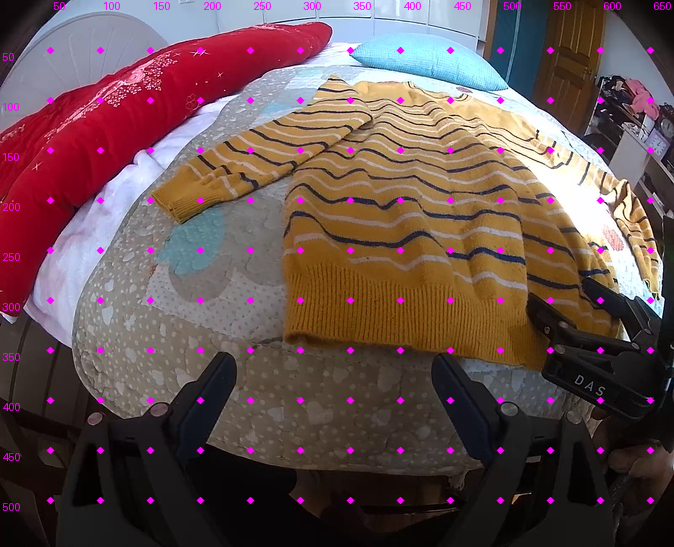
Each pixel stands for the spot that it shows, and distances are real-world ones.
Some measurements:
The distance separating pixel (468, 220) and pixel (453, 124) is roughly 7 in.
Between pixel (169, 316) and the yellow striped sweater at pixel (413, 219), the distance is 7 in.
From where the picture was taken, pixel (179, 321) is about 6 in away.
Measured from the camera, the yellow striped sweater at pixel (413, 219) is 7 in away.
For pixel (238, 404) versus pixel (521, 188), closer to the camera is pixel (238, 404).
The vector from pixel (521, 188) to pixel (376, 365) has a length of 8 in.
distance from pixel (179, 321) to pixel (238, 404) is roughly 3 in
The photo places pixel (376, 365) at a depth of 6 in.
